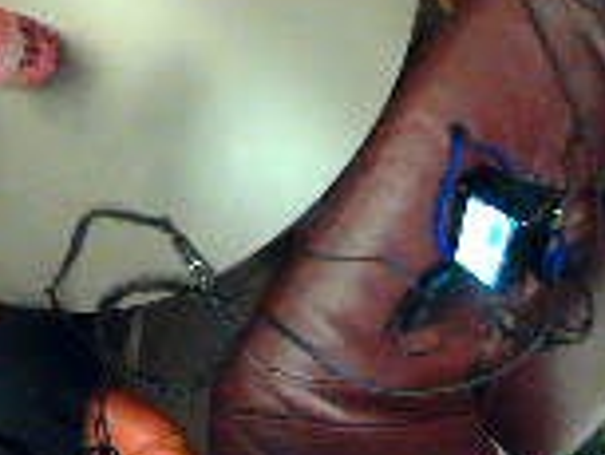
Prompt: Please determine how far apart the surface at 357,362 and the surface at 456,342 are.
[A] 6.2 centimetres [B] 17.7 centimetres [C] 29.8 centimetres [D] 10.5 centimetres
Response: B

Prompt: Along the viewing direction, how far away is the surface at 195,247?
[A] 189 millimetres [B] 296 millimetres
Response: B

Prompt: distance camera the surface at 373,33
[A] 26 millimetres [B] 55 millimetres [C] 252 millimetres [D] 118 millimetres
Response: C

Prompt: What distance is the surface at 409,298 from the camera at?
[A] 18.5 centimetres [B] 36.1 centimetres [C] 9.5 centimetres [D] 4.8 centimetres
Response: B

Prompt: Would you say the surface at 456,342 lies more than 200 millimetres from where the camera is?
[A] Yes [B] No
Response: A

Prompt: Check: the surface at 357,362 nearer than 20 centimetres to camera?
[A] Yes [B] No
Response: B

